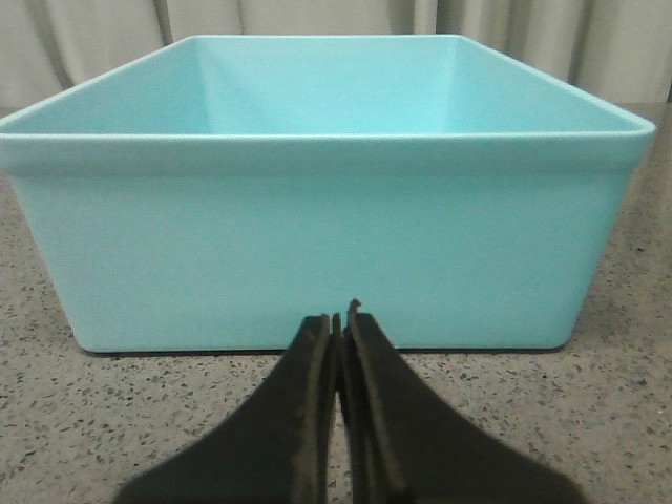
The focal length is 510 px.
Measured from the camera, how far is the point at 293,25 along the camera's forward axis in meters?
0.636

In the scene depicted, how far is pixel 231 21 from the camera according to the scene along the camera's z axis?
2.010 feet

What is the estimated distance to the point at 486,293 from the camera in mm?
209

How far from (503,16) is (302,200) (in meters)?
0.588

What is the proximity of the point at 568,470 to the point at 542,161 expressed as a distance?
0.343 feet

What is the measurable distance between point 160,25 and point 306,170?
528 mm

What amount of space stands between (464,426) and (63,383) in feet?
0.642

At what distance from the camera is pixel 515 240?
0.196 m

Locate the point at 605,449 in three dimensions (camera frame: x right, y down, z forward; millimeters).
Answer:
(94, 77, 182)

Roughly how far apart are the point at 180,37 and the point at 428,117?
0.327 metres

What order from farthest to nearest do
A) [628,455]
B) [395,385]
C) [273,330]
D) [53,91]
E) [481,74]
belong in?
1. [53,91]
2. [481,74]
3. [273,330]
4. [628,455]
5. [395,385]

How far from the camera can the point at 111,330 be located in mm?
219

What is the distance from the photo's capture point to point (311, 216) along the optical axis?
0.624ft

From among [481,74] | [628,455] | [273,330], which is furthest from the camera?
[481,74]

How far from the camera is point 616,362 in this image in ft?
0.728

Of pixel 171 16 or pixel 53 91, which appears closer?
pixel 171 16

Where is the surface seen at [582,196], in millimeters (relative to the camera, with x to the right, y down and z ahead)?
(88, -11, 186)

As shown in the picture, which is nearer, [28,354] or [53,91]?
[28,354]

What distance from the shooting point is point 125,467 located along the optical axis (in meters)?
0.177

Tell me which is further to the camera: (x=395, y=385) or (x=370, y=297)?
(x=370, y=297)

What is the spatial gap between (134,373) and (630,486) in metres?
0.189

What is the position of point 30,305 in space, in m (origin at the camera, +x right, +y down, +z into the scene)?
(-0.155, 0.039, 0.264)

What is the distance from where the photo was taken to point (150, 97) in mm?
341
